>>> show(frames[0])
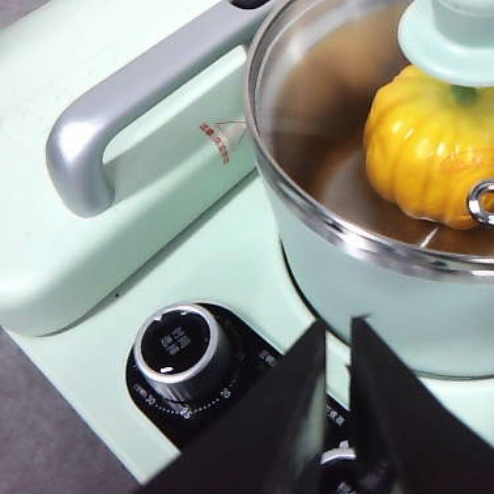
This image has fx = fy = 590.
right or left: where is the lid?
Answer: left
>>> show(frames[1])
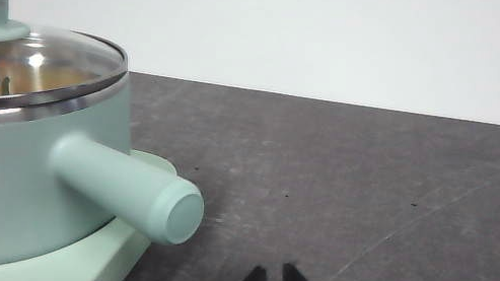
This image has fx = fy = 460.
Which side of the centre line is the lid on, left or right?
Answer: left
